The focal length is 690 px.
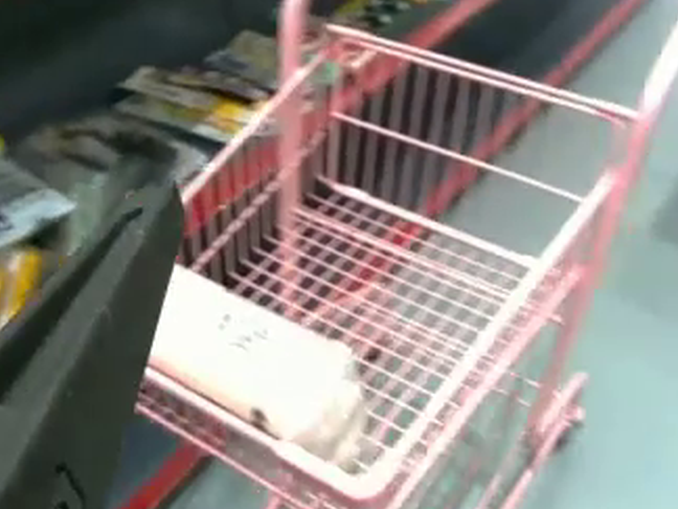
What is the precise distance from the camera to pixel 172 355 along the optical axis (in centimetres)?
54.0

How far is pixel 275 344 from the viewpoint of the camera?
1.676 feet

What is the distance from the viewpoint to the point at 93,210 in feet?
3.04

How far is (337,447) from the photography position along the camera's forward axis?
0.53 metres

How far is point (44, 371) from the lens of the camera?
3.30 inches

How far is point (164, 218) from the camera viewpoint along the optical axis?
118mm
